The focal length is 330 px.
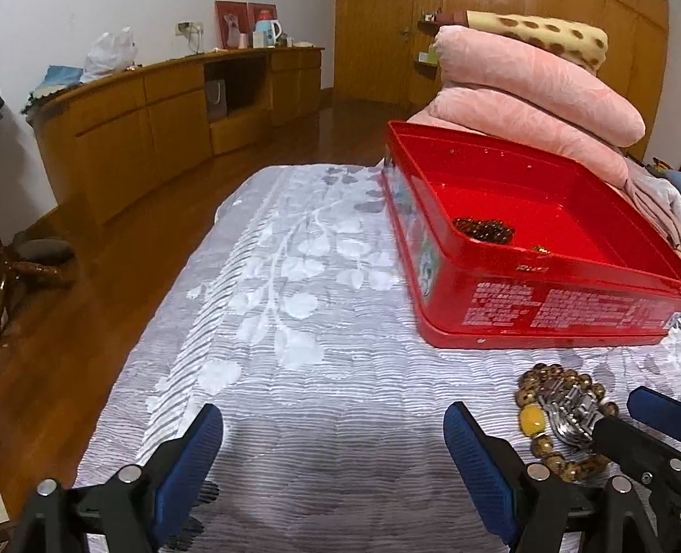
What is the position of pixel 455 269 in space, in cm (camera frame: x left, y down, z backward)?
(-5.1, -0.4, -13.9)

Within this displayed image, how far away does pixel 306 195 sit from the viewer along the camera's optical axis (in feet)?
0.973

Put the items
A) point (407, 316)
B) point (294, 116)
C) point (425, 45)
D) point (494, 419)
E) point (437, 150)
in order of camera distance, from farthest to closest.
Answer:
point (425, 45) > point (294, 116) > point (437, 150) > point (407, 316) > point (494, 419)

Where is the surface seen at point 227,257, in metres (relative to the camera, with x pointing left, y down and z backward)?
(0.079, -0.014, -0.221)

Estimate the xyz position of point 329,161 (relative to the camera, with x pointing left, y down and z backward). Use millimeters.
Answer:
(56, -625, -1699)

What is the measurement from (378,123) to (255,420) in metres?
2.713

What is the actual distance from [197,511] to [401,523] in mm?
83

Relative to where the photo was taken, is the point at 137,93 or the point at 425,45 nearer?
the point at 137,93

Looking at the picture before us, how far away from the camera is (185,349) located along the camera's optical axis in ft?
0.518

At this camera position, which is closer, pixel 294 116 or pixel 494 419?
pixel 494 419

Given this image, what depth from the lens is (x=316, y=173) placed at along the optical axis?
1.116ft

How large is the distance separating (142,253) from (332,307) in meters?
1.144

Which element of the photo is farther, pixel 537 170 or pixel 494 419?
pixel 537 170

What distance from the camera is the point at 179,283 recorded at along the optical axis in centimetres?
20.3

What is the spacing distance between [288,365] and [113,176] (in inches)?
55.12

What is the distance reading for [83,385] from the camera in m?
0.661

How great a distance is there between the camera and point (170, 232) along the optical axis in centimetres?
115.4

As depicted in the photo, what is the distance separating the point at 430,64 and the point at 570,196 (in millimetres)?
3418

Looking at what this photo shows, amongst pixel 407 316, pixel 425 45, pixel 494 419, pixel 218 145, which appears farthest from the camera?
pixel 425 45

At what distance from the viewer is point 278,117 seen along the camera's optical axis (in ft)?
6.785

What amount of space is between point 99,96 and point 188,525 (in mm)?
1433

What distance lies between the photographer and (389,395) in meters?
0.145

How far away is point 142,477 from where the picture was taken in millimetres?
59
